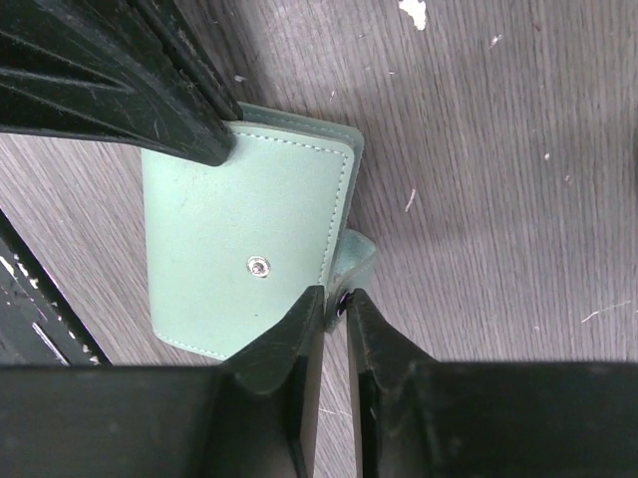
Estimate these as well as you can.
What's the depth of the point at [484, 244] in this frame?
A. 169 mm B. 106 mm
A
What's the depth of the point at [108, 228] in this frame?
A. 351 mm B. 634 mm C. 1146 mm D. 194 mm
D
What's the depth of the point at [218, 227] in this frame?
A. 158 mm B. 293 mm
A
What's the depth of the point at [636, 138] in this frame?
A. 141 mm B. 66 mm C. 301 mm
A
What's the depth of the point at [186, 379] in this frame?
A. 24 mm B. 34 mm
B
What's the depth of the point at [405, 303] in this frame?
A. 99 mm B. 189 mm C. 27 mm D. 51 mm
B
